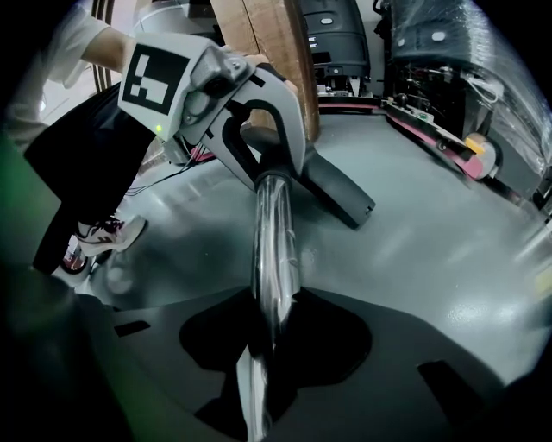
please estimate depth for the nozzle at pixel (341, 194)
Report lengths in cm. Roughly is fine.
15 centimeters

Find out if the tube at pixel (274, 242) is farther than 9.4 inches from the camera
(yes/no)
no

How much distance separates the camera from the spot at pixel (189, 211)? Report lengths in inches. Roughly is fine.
11 inches

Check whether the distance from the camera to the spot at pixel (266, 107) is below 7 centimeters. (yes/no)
no

